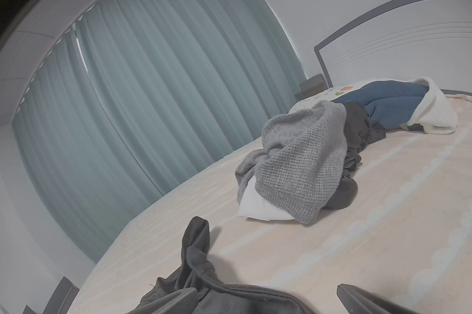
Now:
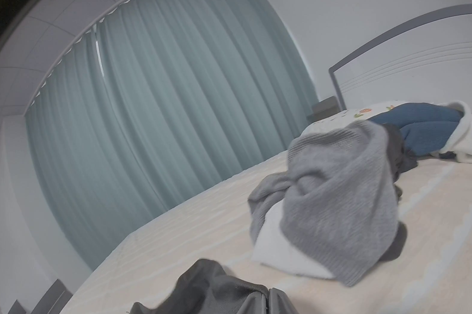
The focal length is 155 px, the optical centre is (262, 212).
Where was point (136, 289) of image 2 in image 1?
[144, 260]
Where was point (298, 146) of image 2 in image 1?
[270, 126]
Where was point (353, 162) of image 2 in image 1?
[302, 134]
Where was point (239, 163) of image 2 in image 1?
[231, 145]
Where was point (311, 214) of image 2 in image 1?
[272, 173]
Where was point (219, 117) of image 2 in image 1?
[207, 101]
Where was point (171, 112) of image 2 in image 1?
[159, 100]
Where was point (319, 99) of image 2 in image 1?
[306, 77]
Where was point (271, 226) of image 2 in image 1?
[250, 188]
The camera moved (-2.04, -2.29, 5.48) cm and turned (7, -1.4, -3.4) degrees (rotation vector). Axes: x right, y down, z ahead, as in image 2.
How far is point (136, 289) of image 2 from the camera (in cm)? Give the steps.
In image 1: (144, 260)
Lens distortion: too large to triangulate
Estimated depth: about 24.4 cm
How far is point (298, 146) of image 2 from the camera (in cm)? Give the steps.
In image 1: (270, 126)
Lens distortion: too large to triangulate
Estimated depth: about 19.1 cm
